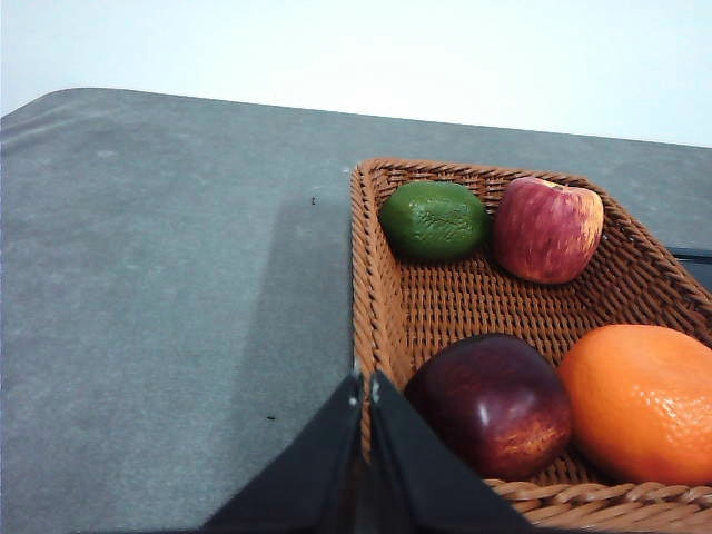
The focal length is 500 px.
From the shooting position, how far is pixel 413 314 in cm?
32.1

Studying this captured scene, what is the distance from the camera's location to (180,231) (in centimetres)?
39.7

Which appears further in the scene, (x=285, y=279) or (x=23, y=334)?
(x=285, y=279)

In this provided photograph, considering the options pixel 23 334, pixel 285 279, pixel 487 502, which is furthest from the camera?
pixel 285 279

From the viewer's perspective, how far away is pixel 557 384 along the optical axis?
0.21 metres

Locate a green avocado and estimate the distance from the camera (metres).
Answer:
(434, 220), 0.343 metres

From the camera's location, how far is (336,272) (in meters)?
0.37

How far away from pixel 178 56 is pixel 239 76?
80mm

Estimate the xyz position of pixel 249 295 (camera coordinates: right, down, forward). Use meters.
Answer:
(-0.081, 0.019, 0.338)

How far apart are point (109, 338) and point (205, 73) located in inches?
19.38

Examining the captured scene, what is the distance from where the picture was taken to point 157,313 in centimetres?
31.4

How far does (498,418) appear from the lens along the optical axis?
7.45 inches

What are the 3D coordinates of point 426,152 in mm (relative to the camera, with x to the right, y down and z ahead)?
(68, -137, 612)

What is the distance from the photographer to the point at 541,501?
166 millimetres

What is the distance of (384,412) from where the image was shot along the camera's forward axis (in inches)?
4.06

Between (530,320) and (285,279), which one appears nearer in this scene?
(530,320)

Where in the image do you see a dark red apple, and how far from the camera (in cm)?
[494, 404], 19.1 cm

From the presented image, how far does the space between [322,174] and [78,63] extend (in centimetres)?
39.9

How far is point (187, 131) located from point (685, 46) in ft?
2.14

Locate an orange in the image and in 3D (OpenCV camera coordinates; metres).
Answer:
(639,402), at (0.108, 0.055, 0.204)
